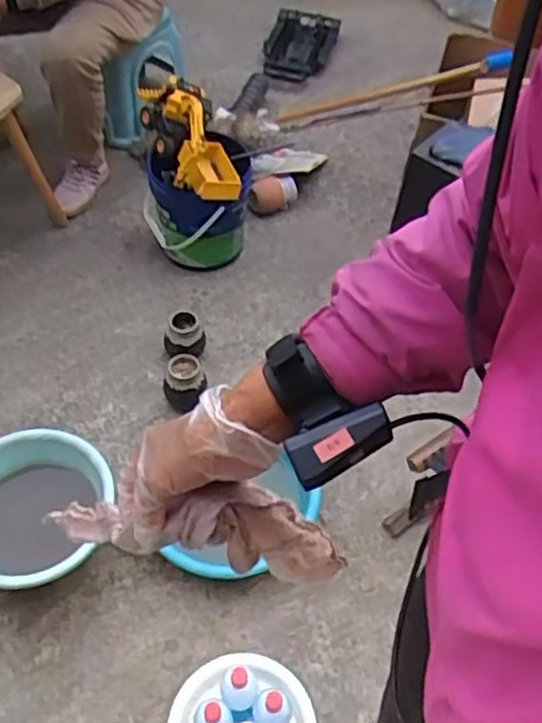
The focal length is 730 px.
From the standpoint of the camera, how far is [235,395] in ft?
1.578

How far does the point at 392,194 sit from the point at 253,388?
1774mm

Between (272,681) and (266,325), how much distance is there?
2.798 ft

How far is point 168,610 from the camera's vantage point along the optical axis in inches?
54.08

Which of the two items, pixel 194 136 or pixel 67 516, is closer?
pixel 67 516

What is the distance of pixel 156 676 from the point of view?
129.6 centimetres

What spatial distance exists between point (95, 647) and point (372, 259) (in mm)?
1107

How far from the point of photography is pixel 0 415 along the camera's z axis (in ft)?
5.330

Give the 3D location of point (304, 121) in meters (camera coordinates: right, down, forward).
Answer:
(0.096, -0.676, 2.020)

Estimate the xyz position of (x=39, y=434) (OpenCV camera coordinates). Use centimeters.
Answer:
(-45.8, 14.3, 144.2)

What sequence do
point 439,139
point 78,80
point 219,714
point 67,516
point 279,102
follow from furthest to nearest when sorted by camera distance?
1. point 279,102
2. point 78,80
3. point 439,139
4. point 219,714
5. point 67,516

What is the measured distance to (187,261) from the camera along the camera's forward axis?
1.916 metres

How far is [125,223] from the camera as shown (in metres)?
2.040

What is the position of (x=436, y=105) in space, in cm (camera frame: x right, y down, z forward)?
(42.1, -65.0, 182.0)

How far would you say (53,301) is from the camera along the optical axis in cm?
185.3

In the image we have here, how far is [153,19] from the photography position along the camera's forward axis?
2067 millimetres

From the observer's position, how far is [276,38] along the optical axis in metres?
2.649

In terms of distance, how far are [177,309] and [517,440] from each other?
1.646 metres

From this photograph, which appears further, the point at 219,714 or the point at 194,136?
the point at 194,136

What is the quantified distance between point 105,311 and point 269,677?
3.213 feet

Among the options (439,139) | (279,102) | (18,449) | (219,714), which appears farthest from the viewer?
(279,102)

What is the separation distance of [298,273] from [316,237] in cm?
15.8

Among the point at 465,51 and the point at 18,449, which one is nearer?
the point at 18,449
